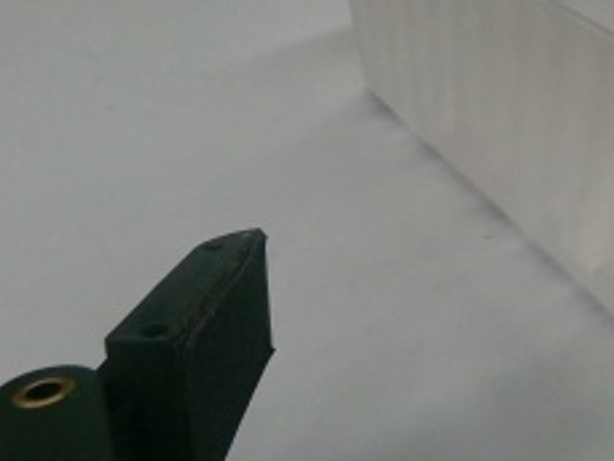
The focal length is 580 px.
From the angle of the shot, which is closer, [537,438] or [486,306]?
[537,438]

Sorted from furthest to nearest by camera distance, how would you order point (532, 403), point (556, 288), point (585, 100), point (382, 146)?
point (382, 146) > point (556, 288) > point (532, 403) > point (585, 100)

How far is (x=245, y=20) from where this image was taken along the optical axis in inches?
13.49

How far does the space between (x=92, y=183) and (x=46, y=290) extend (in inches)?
2.20

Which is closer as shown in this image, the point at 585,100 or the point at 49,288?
the point at 585,100

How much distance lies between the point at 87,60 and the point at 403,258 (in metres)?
0.22

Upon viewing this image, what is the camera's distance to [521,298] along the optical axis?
18.8 centimetres

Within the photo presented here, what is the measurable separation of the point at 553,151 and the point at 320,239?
92mm

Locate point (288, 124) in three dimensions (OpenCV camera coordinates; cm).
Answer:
(-0.8, -4.8, 27.0)

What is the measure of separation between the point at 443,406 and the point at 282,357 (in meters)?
0.05

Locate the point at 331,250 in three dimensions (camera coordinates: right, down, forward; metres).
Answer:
(0.010, 0.007, 0.216)

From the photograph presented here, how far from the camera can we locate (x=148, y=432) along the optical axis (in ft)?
0.23

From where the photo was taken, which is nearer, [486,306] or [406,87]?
[486,306]

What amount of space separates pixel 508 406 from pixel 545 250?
0.06 meters

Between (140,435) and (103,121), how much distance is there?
242mm

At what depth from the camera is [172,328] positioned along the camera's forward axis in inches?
2.81

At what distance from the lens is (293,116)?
0.898ft

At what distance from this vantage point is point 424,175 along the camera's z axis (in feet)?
0.77

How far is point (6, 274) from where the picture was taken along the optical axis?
0.23 metres

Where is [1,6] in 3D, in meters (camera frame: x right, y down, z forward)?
(-0.184, -0.137, 0.389)

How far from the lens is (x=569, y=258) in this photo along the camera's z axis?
0.18m

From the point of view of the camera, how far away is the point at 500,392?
0.17 m

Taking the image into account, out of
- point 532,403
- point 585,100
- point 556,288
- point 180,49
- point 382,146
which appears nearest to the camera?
point 585,100
